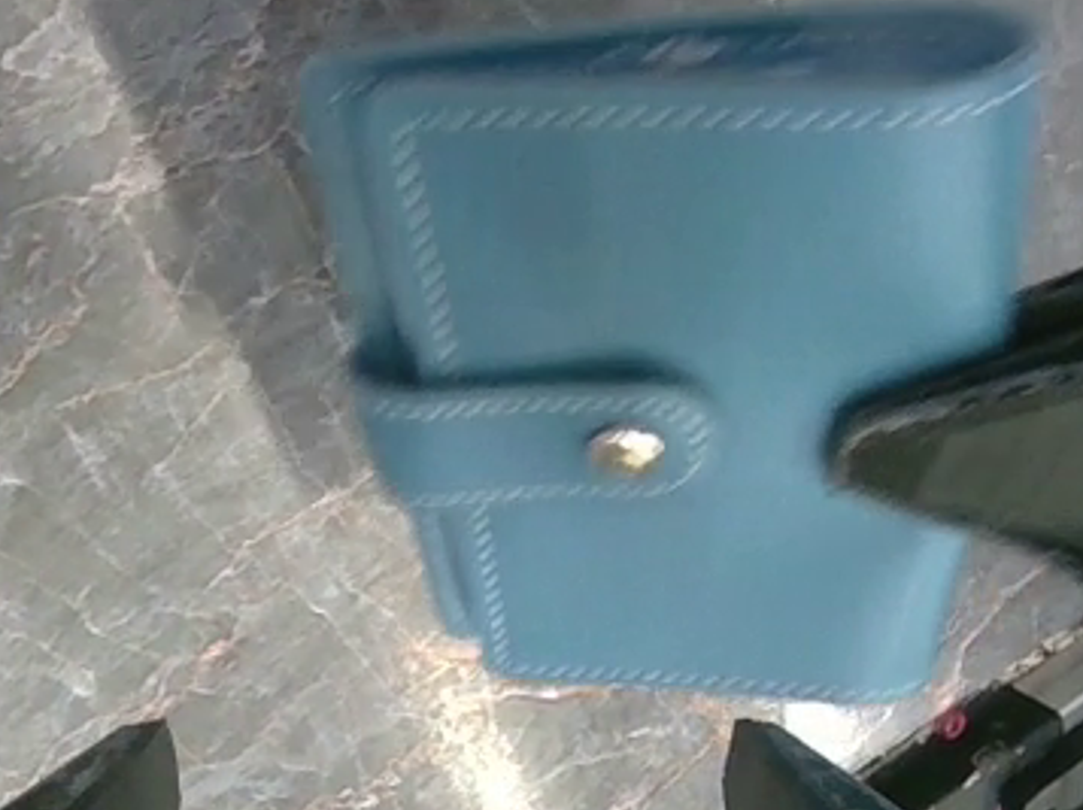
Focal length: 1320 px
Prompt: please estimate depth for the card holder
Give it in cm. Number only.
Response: 14.9

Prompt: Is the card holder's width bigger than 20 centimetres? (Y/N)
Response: N

